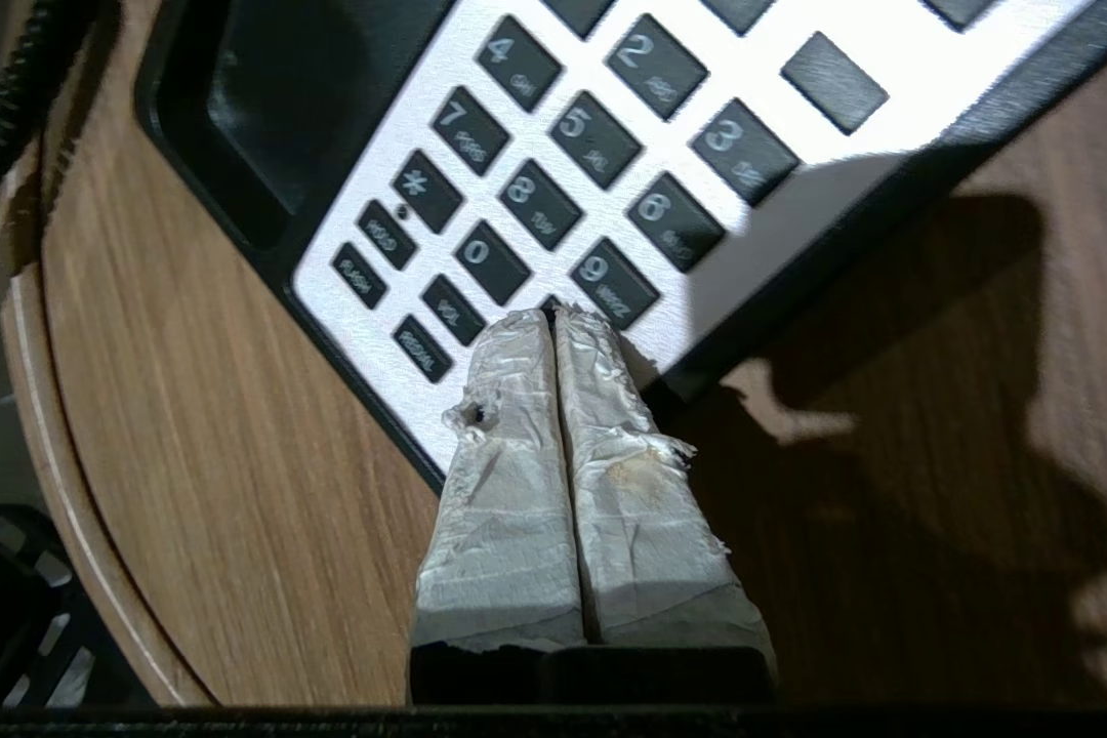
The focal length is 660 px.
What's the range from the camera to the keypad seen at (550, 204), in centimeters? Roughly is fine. Maybe 11 centimeters.
